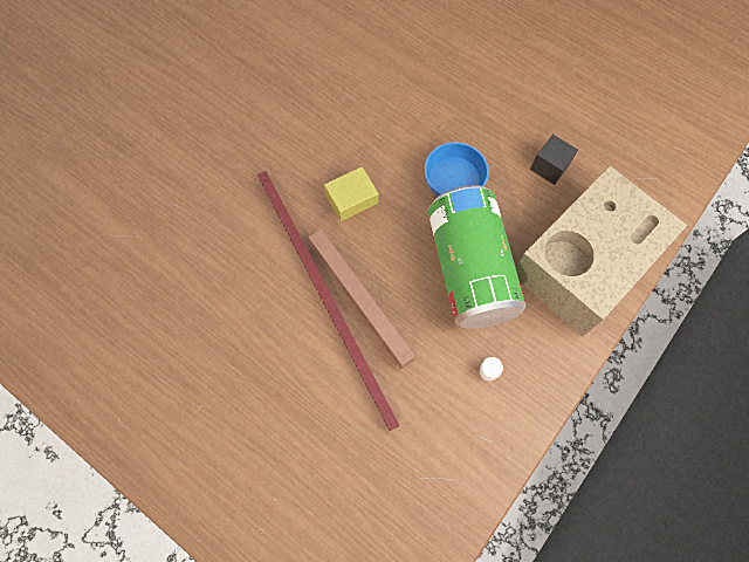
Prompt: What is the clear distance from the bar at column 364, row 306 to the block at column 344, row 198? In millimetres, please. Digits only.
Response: 25

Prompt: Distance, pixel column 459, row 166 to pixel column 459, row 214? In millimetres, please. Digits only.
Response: 103

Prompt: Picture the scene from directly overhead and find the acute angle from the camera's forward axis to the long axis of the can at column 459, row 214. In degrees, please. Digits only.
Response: 12

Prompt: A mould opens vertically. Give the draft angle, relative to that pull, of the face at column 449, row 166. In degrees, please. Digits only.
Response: 90

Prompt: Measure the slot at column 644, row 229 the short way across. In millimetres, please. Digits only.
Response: 12

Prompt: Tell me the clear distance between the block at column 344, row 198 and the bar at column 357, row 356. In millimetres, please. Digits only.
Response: 44

